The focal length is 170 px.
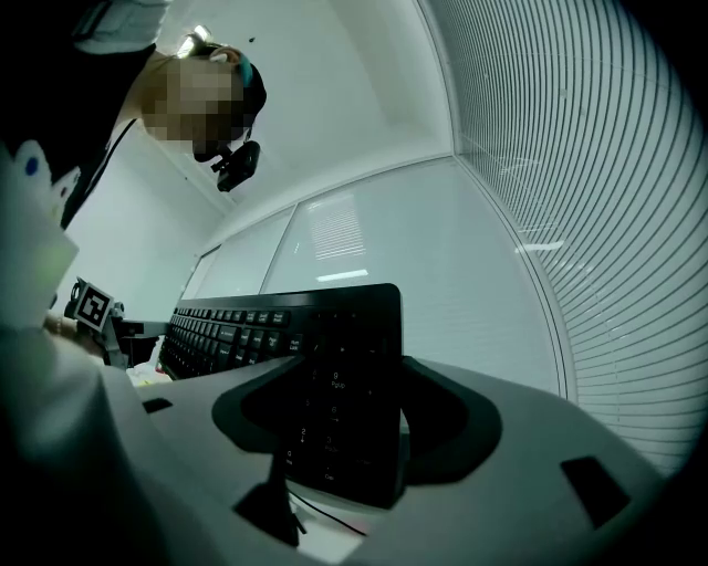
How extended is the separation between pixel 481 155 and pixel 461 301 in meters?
0.729

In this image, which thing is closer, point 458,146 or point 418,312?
point 418,312

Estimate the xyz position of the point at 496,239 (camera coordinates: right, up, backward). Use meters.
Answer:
(0.546, 0.141, -0.521)

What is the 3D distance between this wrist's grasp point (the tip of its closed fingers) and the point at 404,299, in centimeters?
49.5

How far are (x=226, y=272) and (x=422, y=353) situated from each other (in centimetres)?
169.7

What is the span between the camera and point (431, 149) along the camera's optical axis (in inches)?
39.86

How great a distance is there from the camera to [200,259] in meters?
2.225

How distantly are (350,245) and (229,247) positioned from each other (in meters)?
1.702

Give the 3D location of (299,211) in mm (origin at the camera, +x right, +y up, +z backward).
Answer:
(-457, 538, -1310)

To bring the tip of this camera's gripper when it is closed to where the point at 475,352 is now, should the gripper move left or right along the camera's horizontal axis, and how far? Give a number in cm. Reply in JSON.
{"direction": "right", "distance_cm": 35.1}

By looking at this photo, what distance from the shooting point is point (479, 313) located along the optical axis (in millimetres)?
435

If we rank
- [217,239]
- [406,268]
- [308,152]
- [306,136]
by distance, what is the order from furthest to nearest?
[217,239] → [308,152] → [306,136] → [406,268]

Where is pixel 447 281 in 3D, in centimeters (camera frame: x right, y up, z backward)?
(32.1, -1.8, -53.0)

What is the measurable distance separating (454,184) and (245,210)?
8.528ft

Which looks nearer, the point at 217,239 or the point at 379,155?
the point at 379,155

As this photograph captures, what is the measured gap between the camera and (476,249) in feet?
1.771

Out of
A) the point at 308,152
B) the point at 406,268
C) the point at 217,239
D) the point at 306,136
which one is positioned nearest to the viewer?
the point at 406,268

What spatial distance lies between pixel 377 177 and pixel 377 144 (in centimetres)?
34.0

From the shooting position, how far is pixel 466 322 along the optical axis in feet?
1.446

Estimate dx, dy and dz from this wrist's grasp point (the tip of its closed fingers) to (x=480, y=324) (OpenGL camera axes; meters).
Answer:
(0.384, -0.092, -0.311)

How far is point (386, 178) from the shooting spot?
3.437 ft

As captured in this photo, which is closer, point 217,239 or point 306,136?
point 306,136

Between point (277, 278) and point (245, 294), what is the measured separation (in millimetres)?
307

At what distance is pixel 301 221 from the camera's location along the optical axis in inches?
46.89

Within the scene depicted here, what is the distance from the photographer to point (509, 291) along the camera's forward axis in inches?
16.48

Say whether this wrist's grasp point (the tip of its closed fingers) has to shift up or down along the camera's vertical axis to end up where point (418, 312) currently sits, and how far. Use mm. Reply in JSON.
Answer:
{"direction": "down", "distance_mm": 66}

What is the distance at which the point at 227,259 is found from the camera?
1528mm
